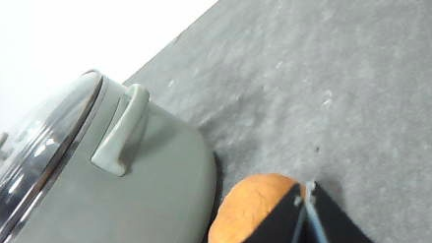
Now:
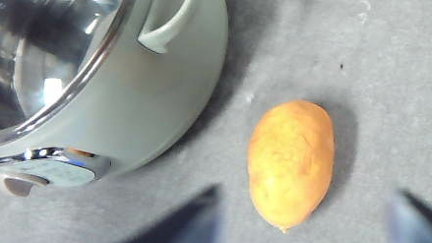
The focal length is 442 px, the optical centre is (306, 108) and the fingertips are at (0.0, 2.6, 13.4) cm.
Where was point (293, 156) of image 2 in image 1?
[245, 213]
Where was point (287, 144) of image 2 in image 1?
[239, 204]
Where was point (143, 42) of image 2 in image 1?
[95, 162]
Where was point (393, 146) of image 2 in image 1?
[380, 187]
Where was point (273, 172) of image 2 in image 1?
[224, 239]
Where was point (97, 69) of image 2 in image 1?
[39, 203]
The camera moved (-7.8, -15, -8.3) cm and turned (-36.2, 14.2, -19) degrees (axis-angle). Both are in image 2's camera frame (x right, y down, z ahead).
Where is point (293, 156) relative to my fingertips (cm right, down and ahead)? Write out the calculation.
In image 1: (245, 213)
Lens distortion: small
Corrected for the turn = (245, 213) rotated by (36.2, -14.2, 19) degrees = (131, -130)
Parallax in y = -130 - 156 = -286 px
Pixels from centre = -130 - 108 = -238 px
Depth = (focal length * move down - pixels from centre * move ahead) / parallax = (442 * (-15) - (-238) * (-8.3)) / (-286) = (-6630 - 1975.4) / (-286) = -8605.4 / (-286) = 30.1 cm
Right of the camera = (x - centre x) * depth / focal length = (293 - 306) * 30.1 / 442 = -0.9 cm
Down from the camera = (y - centre y) * depth / focal length = (156 - 108) * 30.1 / 442 = 3.3 cm
From the fingertips = (right, down, depth) - fingertips = (-0.9, 3.3, 30.1) - (0.0, 2.6, 13.4) = (-0.9, 0.7, 16.7) cm
Would closing now pinch that exact spot? no
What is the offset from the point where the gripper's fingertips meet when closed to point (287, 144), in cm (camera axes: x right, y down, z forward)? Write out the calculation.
In image 1: (239, 204)
Lens distortion: small
Corrected for the turn = (239, 204) rotated by (36.2, -14.2, 19) degrees = (126, -144)
Parallax in y = -144 - 144 = -288 px
Pixels from centre = -144 - 108 = -252 px
Depth = (focal length * move down - pixels from centre * move ahead) / parallax = (442 * (-15) - (-252) * (-8.3)) / (-288) = (-6630 - 2091.6) / (-288) = -8721.6 / (-288) = 30.3 cm
Right of the camera = (x - centre x) * depth / focal length = (287 - 306) * 30.3 / 442 = -1.3 cm
Down from the camera = (y - centre y) * depth / focal length = (144 - 108) * 30.3 / 442 = 2.5 cm
From the fingertips = (right, down, depth) - fingertips = (-1.3, 2.5, 30.3) - (0.0, 2.6, 13.4) = (-1.3, -0.1, 16.9) cm
Would closing now pinch that exact spot? no
